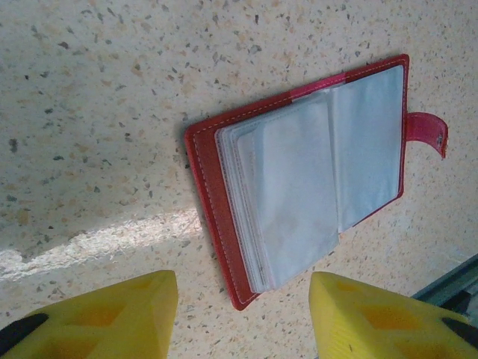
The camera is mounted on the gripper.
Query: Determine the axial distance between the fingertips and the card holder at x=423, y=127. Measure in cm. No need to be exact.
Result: 12 cm
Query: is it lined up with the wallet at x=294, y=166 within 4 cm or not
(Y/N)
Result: Y
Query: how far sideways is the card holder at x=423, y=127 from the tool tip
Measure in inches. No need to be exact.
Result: 5 in to the right
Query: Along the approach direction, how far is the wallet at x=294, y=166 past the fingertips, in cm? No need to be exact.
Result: 7 cm
